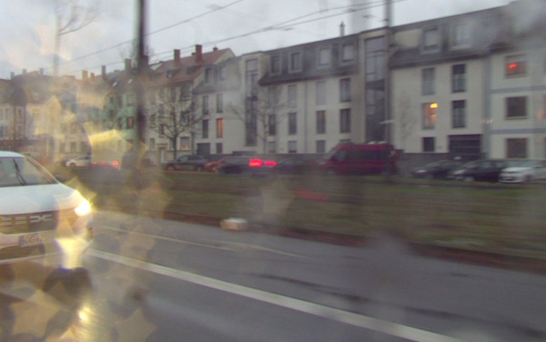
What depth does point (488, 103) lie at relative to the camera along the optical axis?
3954cm

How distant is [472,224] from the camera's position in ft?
30.5

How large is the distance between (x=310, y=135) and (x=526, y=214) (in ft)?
135

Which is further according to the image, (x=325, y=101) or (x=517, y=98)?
(x=325, y=101)

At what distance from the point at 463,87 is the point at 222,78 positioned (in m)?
30.3

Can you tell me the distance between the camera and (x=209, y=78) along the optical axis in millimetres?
64124

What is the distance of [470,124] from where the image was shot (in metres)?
40.5

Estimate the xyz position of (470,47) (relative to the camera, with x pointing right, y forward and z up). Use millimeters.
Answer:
(15788, 40894, 9481)

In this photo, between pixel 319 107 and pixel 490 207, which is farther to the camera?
pixel 319 107

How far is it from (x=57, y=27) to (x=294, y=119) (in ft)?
121

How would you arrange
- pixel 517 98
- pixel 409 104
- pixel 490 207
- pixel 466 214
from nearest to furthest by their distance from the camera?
pixel 466 214 → pixel 490 207 → pixel 517 98 → pixel 409 104

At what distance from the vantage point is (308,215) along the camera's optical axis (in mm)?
10638

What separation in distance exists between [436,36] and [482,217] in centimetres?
3575

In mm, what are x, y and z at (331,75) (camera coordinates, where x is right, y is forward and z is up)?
(5607, 49416, 8853)

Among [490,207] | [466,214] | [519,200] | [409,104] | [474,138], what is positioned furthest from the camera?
[409,104]

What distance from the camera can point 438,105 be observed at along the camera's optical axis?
42.4 m

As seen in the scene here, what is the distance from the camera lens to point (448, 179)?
30.6 meters

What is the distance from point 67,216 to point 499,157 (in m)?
37.5

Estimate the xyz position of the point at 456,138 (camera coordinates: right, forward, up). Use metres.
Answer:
(14.77, 41.55, 2.56)

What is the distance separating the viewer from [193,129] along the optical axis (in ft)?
214

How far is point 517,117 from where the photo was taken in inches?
1496

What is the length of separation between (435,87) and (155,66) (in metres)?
22.4

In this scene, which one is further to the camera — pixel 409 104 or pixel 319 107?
pixel 319 107
